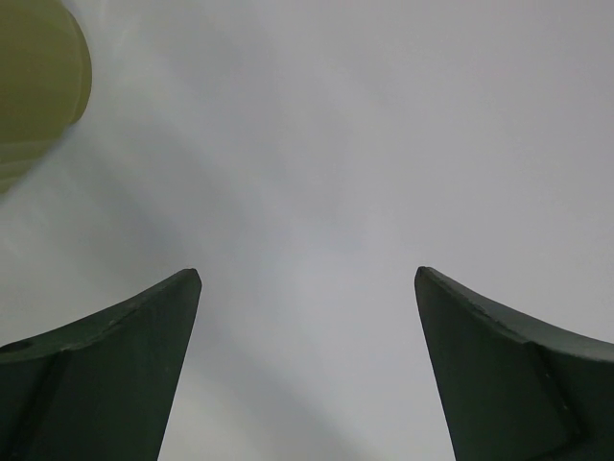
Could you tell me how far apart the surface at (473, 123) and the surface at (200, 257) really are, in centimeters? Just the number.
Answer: 21.1
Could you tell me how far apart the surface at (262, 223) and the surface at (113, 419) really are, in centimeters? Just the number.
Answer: 18.7
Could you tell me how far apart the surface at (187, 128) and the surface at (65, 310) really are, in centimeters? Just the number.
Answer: 16.5
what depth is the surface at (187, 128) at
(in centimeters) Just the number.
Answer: 24.7
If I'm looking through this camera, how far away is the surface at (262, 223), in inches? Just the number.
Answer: 10.4
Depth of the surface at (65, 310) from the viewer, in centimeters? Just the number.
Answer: 27.7
